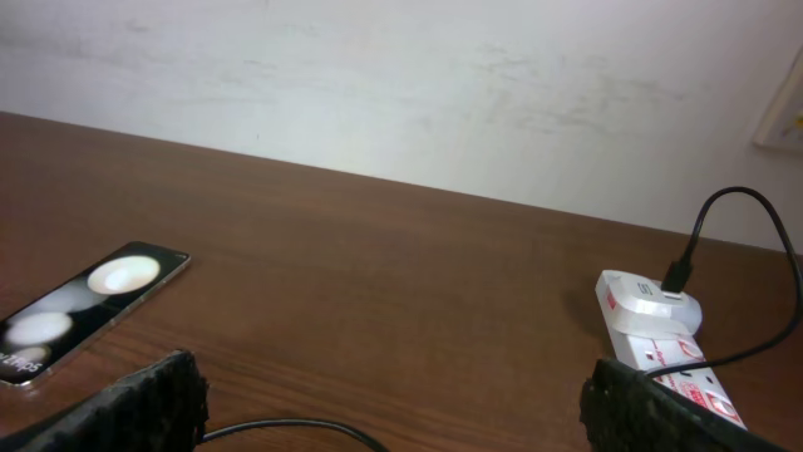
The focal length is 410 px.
Operator: what sideways move puts the gripper in line with the phone, in cm?
Robot: left by 26.5
Operator: How far forward is the phone, measured from the fingertips along where the gripper points, in cm? Digits only.
Robot: 16.8
